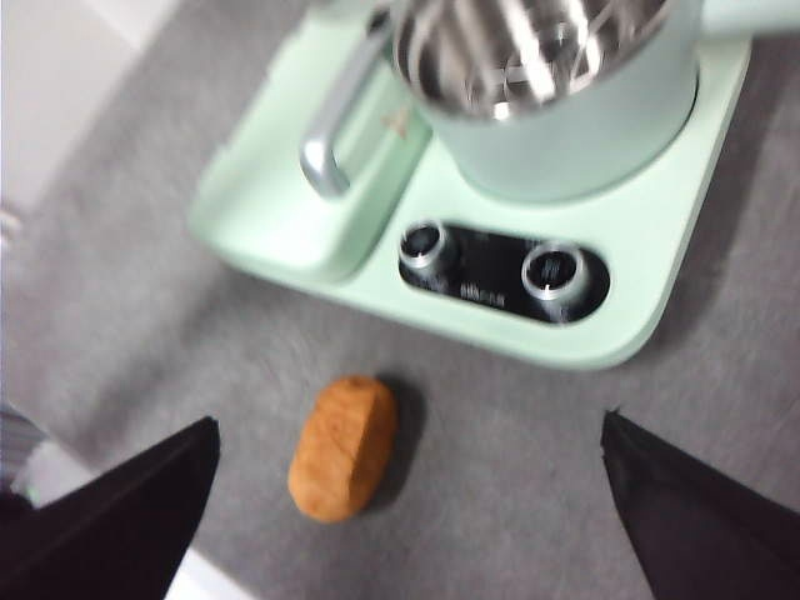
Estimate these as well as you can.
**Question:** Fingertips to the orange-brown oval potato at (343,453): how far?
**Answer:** 9.0 in

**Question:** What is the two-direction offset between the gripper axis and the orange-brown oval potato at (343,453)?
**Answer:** left by 1.6 in, then down by 5.4 in

